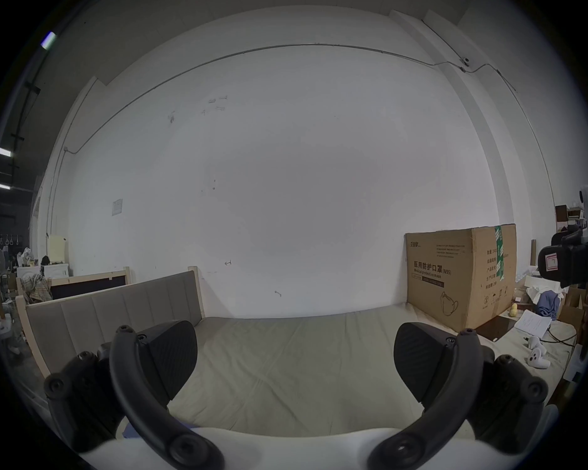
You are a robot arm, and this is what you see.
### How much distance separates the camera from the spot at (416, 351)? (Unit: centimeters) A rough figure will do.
Approximately 6cm.

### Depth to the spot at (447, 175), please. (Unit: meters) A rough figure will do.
Approximately 1.10m.

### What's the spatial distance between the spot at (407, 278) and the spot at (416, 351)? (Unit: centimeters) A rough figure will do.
Approximately 131cm.

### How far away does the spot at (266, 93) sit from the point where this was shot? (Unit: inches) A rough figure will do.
Approximately 48in.

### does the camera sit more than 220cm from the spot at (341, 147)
Nope.

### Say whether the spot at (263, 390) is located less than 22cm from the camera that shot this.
Nope.

